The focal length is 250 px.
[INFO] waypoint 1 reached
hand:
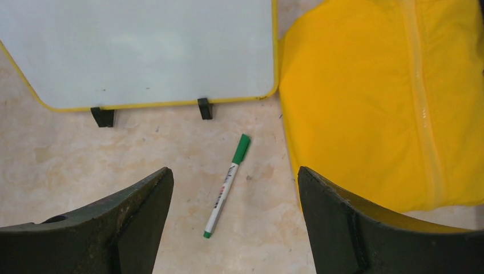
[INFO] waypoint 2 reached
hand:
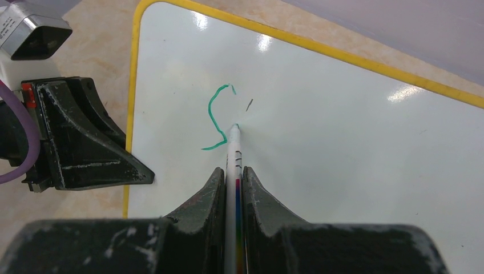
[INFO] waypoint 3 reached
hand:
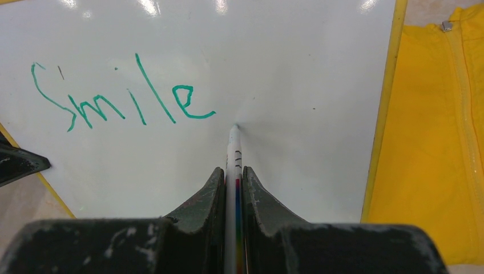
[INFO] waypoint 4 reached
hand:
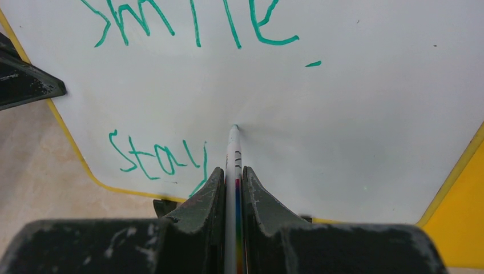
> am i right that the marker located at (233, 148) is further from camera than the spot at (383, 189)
No.
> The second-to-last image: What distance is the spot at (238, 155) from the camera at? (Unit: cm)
About 15.7 cm.
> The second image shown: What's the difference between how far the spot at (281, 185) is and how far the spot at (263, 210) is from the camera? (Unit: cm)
About 13.5 cm.
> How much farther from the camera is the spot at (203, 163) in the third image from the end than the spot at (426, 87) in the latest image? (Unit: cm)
6.8 cm.
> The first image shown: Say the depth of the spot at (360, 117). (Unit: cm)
About 28.1 cm.
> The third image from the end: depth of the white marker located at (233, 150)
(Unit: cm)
About 16.9 cm.
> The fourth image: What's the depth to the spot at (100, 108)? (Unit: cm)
About 22.7 cm.
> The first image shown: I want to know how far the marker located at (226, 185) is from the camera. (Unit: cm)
About 32.1 cm.
